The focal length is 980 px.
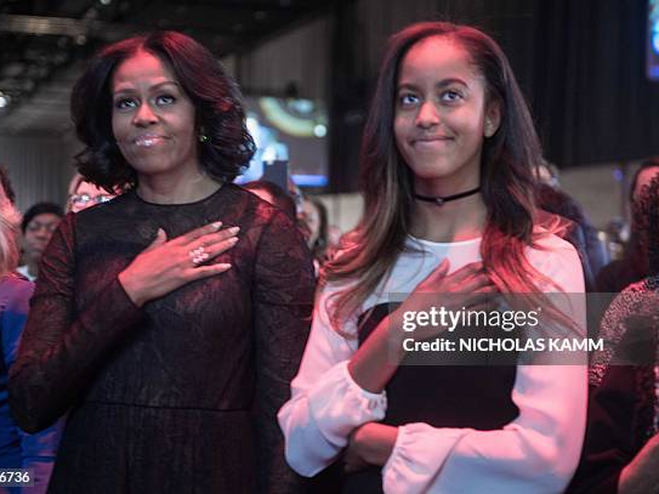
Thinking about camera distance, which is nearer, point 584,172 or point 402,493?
point 402,493

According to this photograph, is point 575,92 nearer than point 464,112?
No

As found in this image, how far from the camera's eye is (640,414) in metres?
1.38

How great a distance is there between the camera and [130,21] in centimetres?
874

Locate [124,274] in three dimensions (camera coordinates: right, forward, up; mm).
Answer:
(-317, 1516, -43)

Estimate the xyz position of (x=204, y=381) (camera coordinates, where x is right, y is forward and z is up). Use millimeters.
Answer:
(-193, 1510, -207)

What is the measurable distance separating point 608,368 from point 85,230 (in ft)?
2.78

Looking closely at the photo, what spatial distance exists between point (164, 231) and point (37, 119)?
2.50ft

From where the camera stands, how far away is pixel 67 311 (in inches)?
62.0

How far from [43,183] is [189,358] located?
95 cm

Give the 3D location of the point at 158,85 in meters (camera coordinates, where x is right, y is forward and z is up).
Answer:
(-0.28, 1.61, 0.26)

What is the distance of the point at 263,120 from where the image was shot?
9386mm

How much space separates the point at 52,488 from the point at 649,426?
0.92 m

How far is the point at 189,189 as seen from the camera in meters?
1.63

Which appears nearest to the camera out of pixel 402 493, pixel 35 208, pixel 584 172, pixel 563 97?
pixel 402 493

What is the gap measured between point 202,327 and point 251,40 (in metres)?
9.67

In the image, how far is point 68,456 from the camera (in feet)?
5.07

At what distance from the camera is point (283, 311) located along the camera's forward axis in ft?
5.03

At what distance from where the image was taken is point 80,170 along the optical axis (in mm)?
1727

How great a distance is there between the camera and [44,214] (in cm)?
272

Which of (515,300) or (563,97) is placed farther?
(563,97)

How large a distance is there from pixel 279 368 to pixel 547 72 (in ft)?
5.74

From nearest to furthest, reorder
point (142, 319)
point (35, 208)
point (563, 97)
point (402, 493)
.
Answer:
1. point (402, 493)
2. point (142, 319)
3. point (35, 208)
4. point (563, 97)
